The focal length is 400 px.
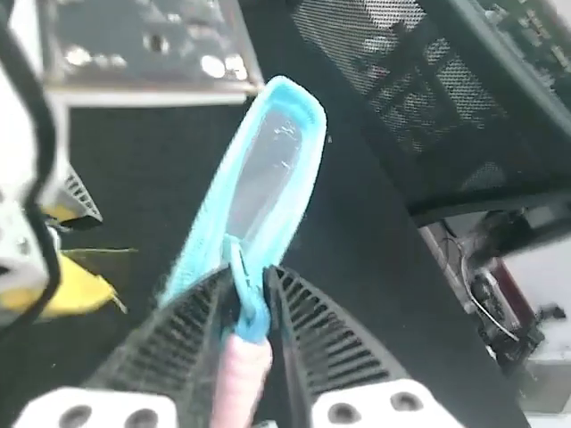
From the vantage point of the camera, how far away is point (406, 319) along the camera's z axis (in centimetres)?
42.3

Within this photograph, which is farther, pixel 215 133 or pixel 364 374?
pixel 215 133

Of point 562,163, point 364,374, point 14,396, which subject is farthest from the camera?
point 562,163

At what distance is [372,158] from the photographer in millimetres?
498

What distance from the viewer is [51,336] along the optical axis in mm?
273

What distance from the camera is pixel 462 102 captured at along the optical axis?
1.491 ft

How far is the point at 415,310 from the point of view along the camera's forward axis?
433 mm

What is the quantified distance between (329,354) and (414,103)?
467 millimetres

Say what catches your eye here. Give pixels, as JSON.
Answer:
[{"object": "pouch", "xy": [268, 170]}]

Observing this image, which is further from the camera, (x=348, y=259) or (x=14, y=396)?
(x=348, y=259)

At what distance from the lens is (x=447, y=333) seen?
44.1cm

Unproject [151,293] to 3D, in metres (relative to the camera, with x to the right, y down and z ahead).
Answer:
(-0.100, 0.065, 0.314)

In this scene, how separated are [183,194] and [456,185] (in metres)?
0.338

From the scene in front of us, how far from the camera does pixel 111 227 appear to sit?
31.9cm

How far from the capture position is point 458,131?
475mm

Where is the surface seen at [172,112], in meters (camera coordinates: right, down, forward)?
(-0.104, -0.093, 0.389)

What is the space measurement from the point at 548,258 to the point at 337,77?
90.7 centimetres

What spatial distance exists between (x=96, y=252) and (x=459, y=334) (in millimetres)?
380
